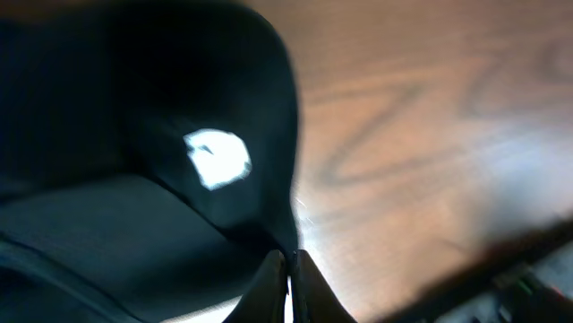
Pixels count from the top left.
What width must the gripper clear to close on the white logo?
About 3.3 cm.

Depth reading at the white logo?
About 18.2 cm.

